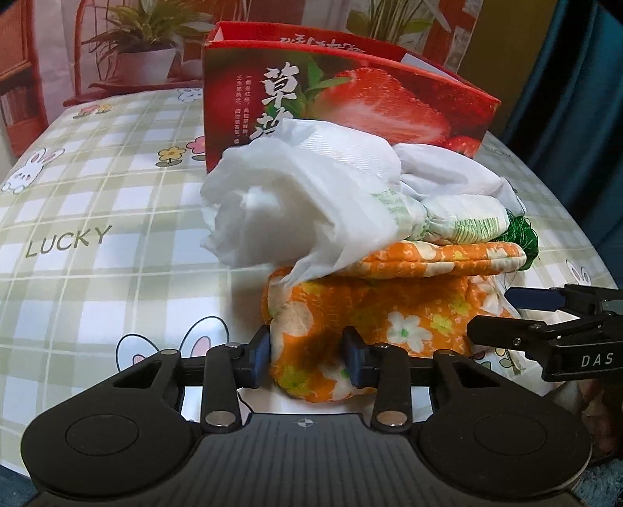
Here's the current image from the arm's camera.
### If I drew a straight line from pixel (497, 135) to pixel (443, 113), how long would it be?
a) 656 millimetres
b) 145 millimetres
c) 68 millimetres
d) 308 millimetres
a

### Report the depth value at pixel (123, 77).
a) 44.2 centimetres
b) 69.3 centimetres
a

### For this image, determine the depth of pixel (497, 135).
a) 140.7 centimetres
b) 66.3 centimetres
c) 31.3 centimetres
b

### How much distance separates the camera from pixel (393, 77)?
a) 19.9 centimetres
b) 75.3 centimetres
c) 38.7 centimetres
a

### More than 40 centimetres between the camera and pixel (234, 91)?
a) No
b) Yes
a

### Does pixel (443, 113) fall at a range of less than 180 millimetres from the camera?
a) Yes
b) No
b

